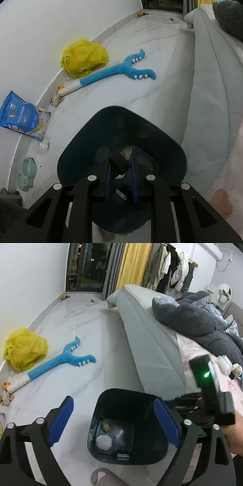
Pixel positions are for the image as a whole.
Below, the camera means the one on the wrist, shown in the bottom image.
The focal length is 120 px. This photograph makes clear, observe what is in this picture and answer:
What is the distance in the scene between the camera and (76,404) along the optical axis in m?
0.546

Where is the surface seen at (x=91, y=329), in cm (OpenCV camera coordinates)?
(-27.9, -33.6, 103.1)

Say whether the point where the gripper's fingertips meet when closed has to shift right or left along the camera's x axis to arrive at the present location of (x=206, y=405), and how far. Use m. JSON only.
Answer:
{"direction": "right", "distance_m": 0.129}

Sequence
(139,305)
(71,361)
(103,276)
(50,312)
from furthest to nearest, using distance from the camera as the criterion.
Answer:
(103,276) → (50,312) → (71,361) → (139,305)

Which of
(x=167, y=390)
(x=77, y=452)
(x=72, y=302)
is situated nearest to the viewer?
(x=167, y=390)

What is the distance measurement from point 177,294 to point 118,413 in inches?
93.71

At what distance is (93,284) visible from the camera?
5.906 feet

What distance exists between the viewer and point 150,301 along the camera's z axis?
59.3 centimetres

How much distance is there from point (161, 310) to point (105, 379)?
0.500m

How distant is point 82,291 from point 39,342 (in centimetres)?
165.7

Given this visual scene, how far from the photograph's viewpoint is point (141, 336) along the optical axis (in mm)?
538

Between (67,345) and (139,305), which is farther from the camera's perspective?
(67,345)

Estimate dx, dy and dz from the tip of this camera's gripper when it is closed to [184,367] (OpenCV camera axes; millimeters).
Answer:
(185, -30, 156)

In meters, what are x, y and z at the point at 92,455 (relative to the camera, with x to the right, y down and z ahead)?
(-0.064, 0.211, 0.198)

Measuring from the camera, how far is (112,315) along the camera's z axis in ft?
4.303

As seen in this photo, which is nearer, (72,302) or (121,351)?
(121,351)

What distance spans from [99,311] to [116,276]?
733 millimetres

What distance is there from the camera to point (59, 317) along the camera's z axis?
110.1cm

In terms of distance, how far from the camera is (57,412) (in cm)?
7.8

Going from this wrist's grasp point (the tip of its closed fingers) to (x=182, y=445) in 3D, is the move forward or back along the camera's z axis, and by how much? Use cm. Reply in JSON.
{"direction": "back", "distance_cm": 7.8}

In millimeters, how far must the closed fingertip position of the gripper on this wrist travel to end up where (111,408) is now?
343

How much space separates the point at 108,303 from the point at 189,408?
1.403 metres

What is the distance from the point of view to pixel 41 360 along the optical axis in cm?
66.7

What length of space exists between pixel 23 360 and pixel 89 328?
0.685 m

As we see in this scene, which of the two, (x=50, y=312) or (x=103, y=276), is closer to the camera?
(x=50, y=312)

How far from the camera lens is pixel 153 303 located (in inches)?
16.66

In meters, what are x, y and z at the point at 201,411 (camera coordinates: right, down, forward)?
(0.121, 0.068, 0.130)
